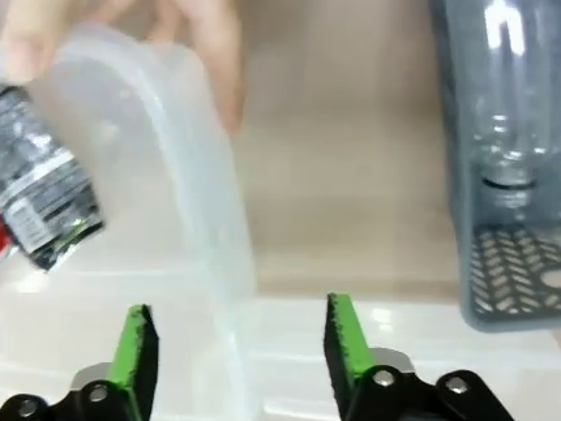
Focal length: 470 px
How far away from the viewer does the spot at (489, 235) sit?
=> Approximately 36.1 cm.
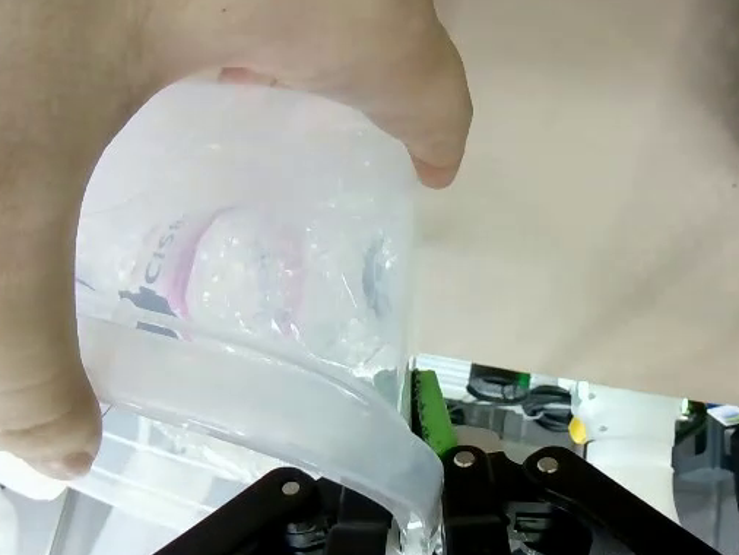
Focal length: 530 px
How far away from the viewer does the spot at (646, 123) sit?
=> Approximately 20.8 cm.
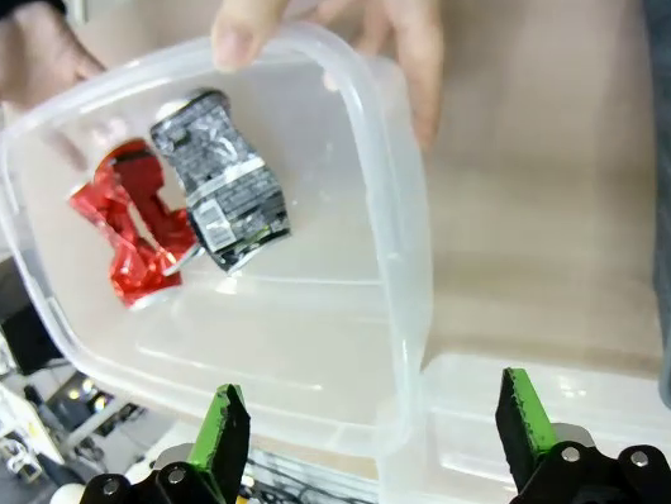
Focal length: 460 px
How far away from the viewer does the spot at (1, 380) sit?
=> Approximately 155.2 cm.
